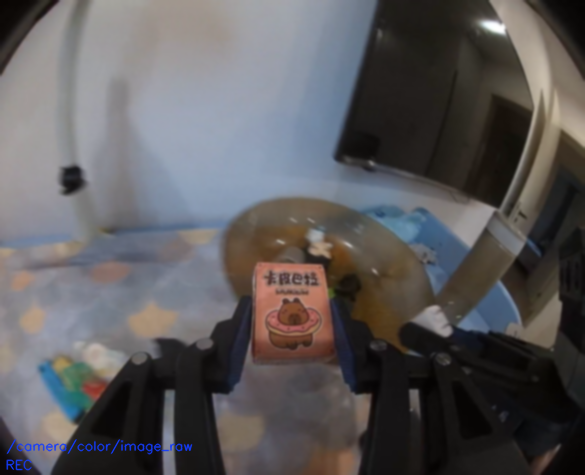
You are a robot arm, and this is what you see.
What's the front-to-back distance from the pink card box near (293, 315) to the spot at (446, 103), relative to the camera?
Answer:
0.151 m
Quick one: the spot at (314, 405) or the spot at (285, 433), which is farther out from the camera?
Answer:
The spot at (314, 405)
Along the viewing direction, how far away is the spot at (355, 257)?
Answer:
0.357 m
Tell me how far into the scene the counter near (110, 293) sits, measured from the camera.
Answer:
0.195 m
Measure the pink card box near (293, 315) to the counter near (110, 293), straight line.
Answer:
0.231 m
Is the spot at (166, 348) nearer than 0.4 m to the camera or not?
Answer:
Yes
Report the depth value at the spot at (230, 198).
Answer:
0.356 m
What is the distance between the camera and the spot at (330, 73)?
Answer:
0.272 m
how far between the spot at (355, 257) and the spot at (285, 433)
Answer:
0.279 m
